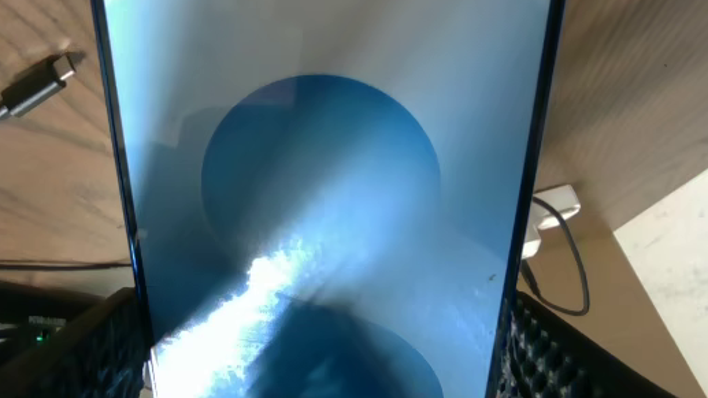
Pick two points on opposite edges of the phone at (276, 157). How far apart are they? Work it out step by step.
True span ≈ 7.5 cm
Edge pixels: (115, 157), (537, 157)
Apparent span = 537 - 115 = 422 px
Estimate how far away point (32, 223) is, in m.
0.28
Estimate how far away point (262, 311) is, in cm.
8.8
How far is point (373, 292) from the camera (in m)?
0.09
